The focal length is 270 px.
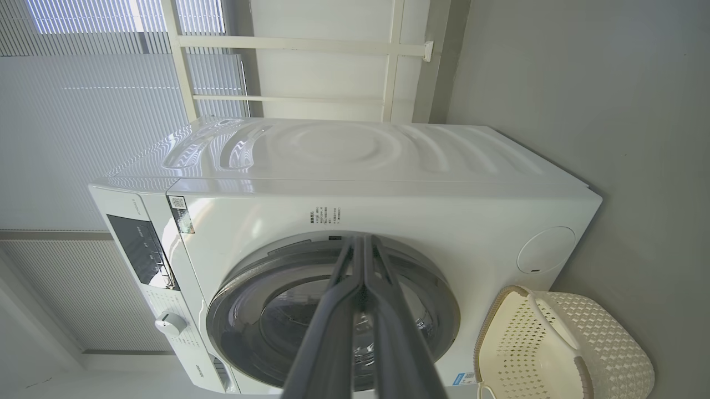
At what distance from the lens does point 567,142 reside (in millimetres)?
521

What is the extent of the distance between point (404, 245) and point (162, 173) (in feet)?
1.308

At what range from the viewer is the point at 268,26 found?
1012 mm

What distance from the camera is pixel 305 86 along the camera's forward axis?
3.648ft

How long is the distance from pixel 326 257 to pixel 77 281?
6.466 ft

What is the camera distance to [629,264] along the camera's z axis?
0.401m

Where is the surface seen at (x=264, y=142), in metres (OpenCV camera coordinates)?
(-0.188, -0.118, 0.561)

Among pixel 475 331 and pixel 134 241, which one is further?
pixel 475 331

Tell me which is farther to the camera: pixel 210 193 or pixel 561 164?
pixel 561 164

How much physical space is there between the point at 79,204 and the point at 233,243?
147.3cm

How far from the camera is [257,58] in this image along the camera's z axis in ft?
3.467

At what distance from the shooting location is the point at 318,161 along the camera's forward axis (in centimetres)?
49.5

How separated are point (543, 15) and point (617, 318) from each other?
61.5 centimetres

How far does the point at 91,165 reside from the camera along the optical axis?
1204 millimetres

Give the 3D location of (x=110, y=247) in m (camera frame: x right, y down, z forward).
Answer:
(-1.315, 0.255, 1.401)

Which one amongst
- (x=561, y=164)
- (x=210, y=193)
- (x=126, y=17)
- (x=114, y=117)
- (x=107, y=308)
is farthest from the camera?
(x=107, y=308)

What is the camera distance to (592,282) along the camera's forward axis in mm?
460

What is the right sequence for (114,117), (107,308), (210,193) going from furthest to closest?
(107,308) > (114,117) > (210,193)

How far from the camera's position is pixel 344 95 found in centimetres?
113.5

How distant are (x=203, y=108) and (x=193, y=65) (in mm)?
167

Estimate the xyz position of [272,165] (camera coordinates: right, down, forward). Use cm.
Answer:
(-14.6, -5.9, 47.3)

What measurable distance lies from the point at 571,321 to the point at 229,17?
1.311 meters

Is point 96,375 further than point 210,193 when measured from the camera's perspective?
Yes
